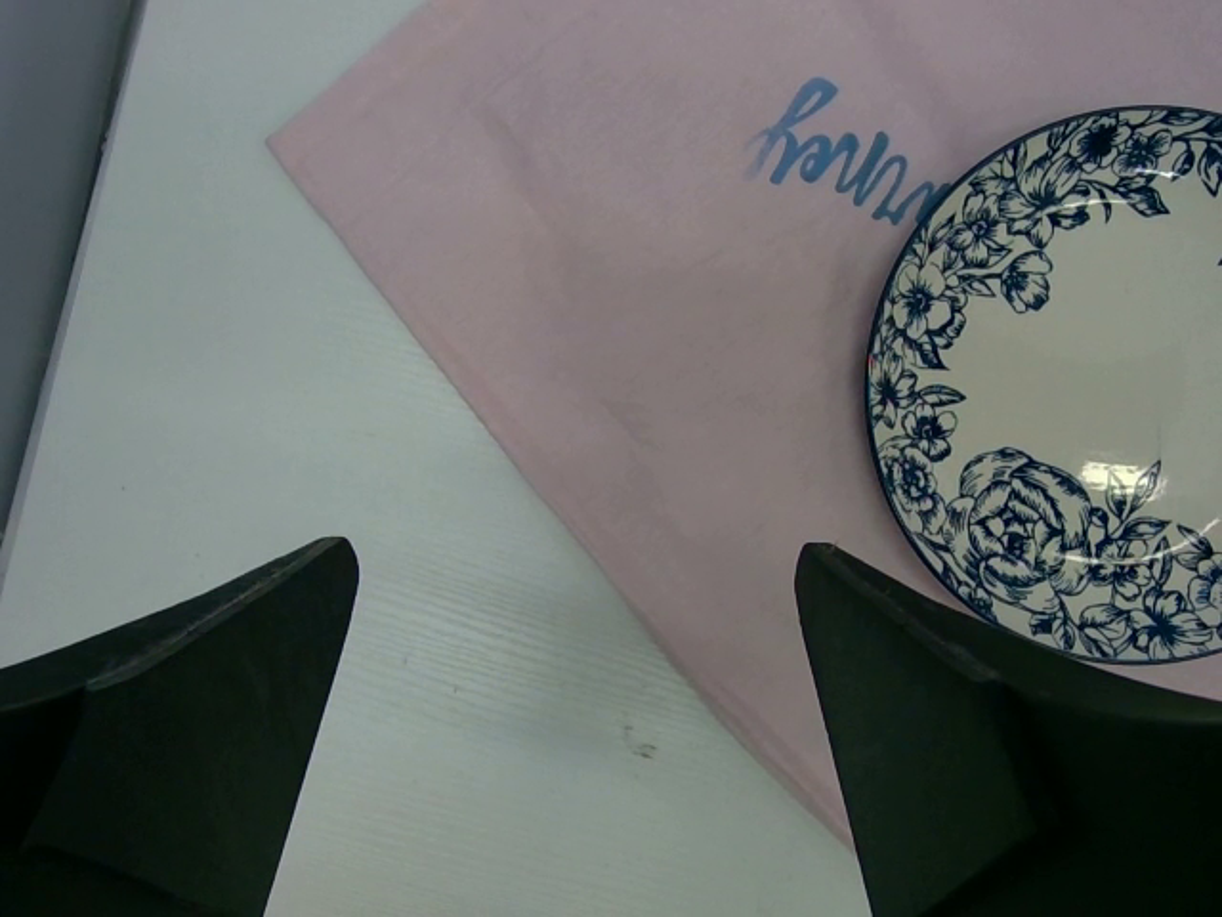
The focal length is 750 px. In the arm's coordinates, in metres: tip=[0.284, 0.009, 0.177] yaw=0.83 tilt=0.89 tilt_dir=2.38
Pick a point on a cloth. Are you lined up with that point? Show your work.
Cloth: at (579, 190)
Where the gripper would land, going straight down: (583, 515)
Gap right in the picture: about -0.002 m
Gap up in the picture: about 0.134 m
Picture right, in the arm's axes = (cos(yaw), sin(yaw)) = (cos(0.83), sin(0.83)) = (0.675, 0.738)
Picture up, in the arm's axes = (-sin(yaw), cos(yaw)) = (-0.738, 0.675)
Move = gap right * picture right + gap up * picture up = -0.002 * (0.675, 0.738) + 0.134 * (-0.738, 0.675) = (-0.100, 0.089) m
Goal = tip + move = (0.284, 0.009) + (-0.100, 0.089) = (0.184, 0.098) m
Length of the move = sqrt((-0.100)^2 + 0.089^2) = 0.134 m
Lined up (within 0.02 m)? 0.134 >= 0.02, so no
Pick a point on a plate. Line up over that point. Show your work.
Plate: at (1045, 362)
Where the gripper would land, going straight down: (583, 515)
Gap right in the picture: about 0.188 m
Gap up in the picture: about 0.064 m
Picture right, in the arm's axes = (cos(yaw), sin(yaw)) = (cos(0.83), sin(0.83)) = (0.675, 0.738)
Picture up, in the arm's axes = (-sin(yaw), cos(yaw)) = (-0.738, 0.675)
Move = gap right * picture right + gap up * picture up = 0.188 * (0.675, 0.738) + 0.064 * (-0.738, 0.675) = (0.080, 0.182) m
Goal = tip + move = (0.284, 0.009) + (0.080, 0.182) = (0.364, 0.191) m
Length of the move = sqrt(0.080^2 + 0.182^2) = 0.199 m
Already lined up (within 0.02 m)? 0.199 >= 0.02, so no
